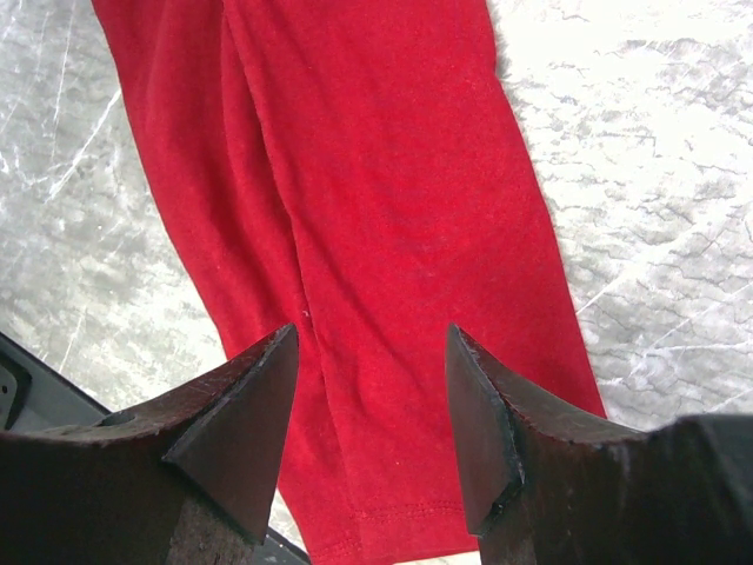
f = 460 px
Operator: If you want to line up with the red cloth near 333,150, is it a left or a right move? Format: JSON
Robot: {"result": "left"}
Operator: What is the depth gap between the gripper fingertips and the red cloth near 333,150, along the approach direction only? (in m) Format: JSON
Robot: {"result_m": 0.131}
